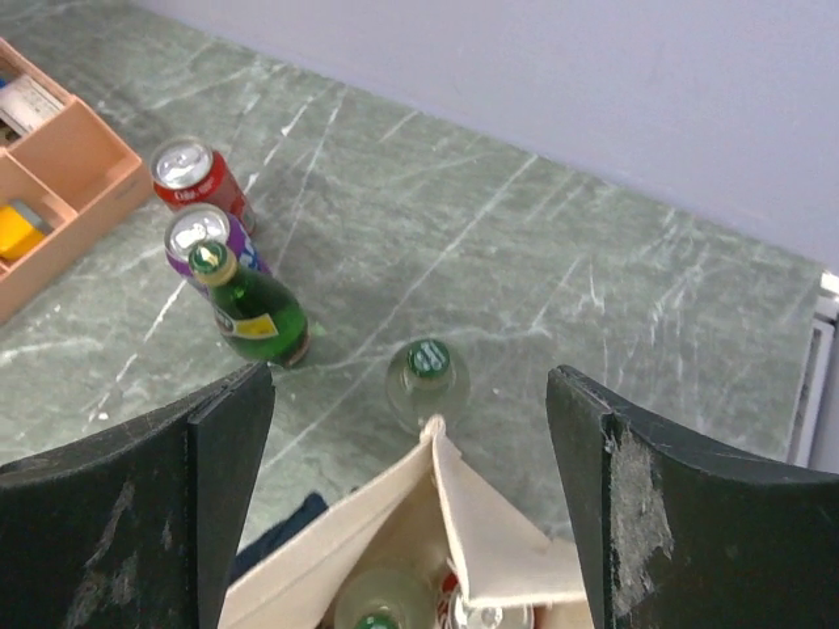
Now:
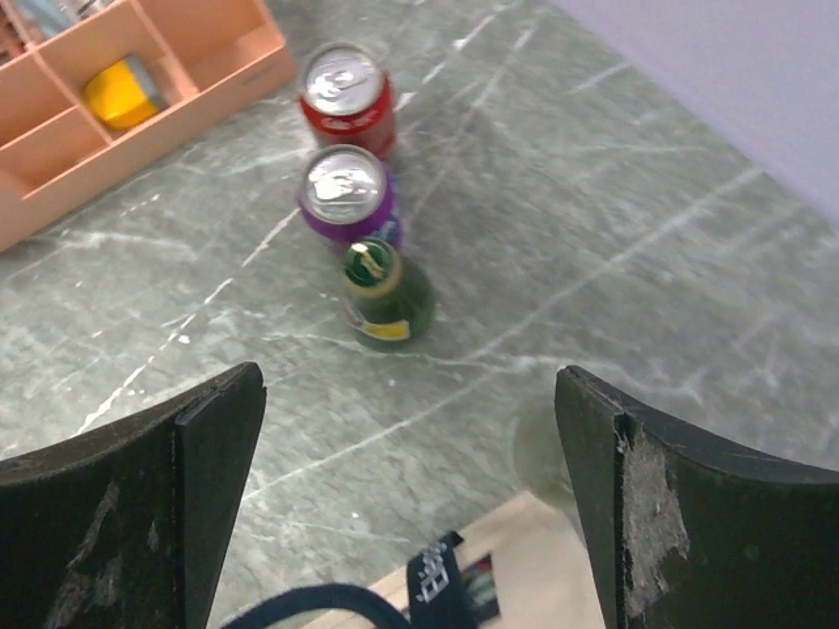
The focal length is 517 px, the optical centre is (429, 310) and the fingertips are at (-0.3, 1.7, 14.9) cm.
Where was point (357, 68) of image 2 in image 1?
[192, 151]
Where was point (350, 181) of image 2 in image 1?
[202, 228]
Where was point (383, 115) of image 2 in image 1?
[222, 180]
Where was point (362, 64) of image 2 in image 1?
[195, 147]
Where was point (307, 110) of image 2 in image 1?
[161, 191]
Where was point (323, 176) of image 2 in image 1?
[180, 231]
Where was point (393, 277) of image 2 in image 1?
[230, 265]
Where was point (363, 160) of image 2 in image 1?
[211, 213]
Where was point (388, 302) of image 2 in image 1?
[239, 293]
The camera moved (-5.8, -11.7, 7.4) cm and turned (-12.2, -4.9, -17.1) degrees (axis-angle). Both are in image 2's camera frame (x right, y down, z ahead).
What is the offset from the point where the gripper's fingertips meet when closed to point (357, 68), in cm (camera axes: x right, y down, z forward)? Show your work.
Same point in image 1: (192, 151)
Lens distortion: small
Corrected for the turn = (192, 151) rotated by (12.2, 4.9, 17.1) degrees = (298, -35)
Shift in y = -35 - 68 = -103 px
Pixels from centre = -35 - 310 = -345 px
Depth = (focal length * move down - pixels from centre * move ahead) / shift = (517 * (-11.7) - (-345) * 7.4) / (-103) = (-6048.9 - (-2553)) / (-103) = -3495.9 / (-103) = 33.9 cm
Right of the camera = (x - centre x) * depth / focal length = (357 - 429) * 33.9 / 517 = -4.7 cm
Down from the camera = (y - centre y) * depth / focal length = (68 - 310) * 33.9 / 517 = -15.9 cm
Offset = (right, down, depth) - fingertips = (-4.7, -15.9, 33.9) - (-0.3, 1.7, 14.9) = (-4.4, -17.6, 19.0) cm
Between the fingers? no
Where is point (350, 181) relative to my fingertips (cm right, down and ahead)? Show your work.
Same point in image 1: (202, 228)
Lens distortion: small
Corrected for the turn = (202, 228) rotated by (12.2, 4.9, 17.1) degrees = (290, 55)
Shift in y = 55 - 181 = -126 px
Pixels from centre = 55 - 310 = -255 px
Depth = (focal length * move down - pixels from centre * move ahead) / shift = (517 * (-11.7) - (-255) * 7.4) / (-126) = (-6048.9 - (-1887)) / (-126) = -4161.9 / (-126) = 33.0 cm
Right of the camera = (x - centre x) * depth / focal length = (350 - 429) * 33.0 / 517 = -5.0 cm
Down from the camera = (y - centre y) * depth / focal length = (181 - 310) * 33.0 / 517 = -8.2 cm
Offset = (right, down, depth) - fingertips = (-5.0, -8.2, 33.0) - (-0.3, 1.7, 14.9) = (-4.7, -9.9, 18.1) cm
Between the fingers? no
